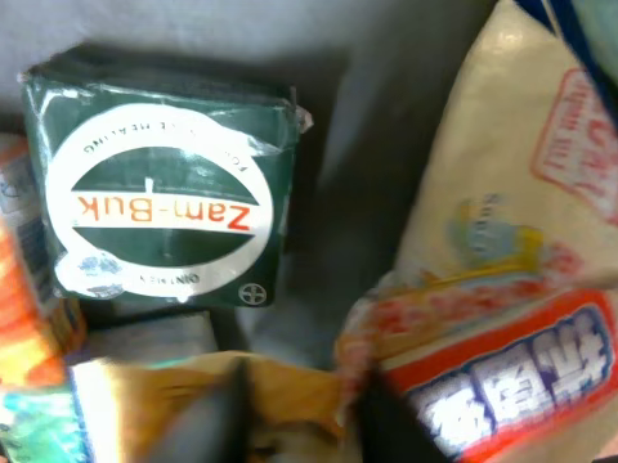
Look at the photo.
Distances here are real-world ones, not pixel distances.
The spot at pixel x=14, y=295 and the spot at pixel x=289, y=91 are 0.090 m apart.
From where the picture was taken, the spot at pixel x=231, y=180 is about 0.105 m away.
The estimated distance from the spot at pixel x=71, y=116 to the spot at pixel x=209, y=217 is 0.039 m.
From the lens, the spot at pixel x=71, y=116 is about 0.093 m away.
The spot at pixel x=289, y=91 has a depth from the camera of 0.111 m.
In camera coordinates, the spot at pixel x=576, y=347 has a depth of 0.087 m.
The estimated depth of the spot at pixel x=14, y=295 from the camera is 0.108 m.
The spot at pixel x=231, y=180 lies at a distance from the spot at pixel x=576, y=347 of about 0.086 m.
